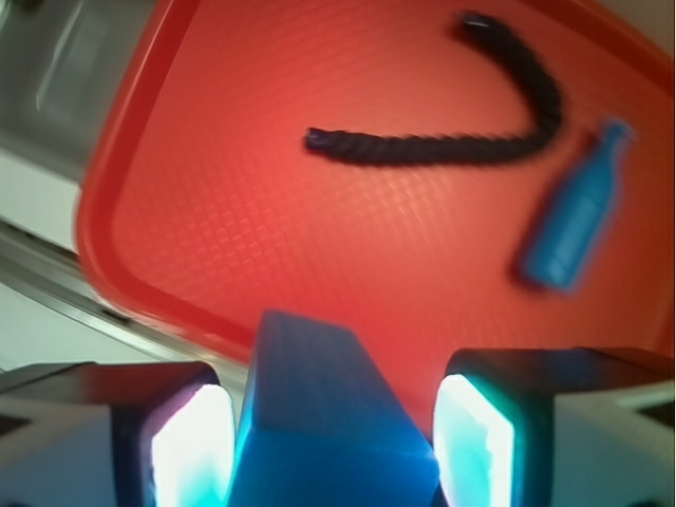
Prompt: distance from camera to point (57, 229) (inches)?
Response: I'd estimate 8.9 inches.

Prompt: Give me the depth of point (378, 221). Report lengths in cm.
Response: Close to 22.5 centimetres.

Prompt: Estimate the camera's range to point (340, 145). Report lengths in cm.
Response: Estimated at 21.4 centimetres.

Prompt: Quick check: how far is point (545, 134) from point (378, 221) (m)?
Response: About 0.122 metres, straight-line.

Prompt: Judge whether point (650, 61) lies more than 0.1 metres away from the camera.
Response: yes

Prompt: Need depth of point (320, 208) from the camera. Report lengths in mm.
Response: I'd say 225 millimetres.

